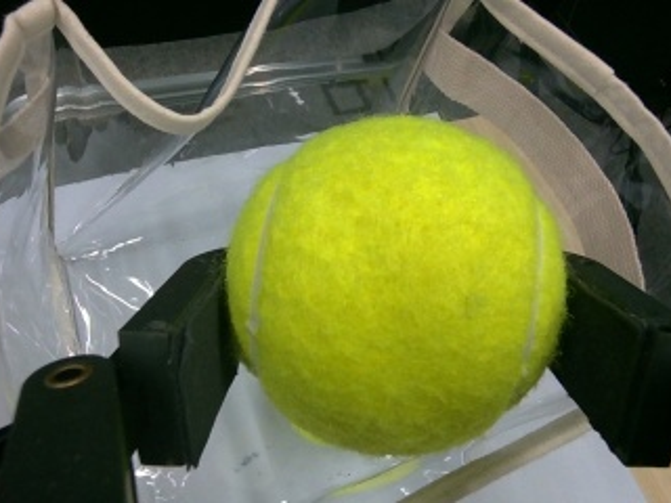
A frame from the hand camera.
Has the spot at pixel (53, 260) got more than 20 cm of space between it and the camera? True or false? true
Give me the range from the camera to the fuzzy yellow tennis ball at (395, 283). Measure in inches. I'd estimate 2.6 in.
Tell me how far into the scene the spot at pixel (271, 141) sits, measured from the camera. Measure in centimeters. I'd say 39.1 cm.
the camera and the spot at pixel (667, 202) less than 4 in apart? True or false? false
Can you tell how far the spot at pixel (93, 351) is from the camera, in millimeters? Estimated at 300 mm.
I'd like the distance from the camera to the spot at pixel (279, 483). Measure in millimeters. 284 mm or so.
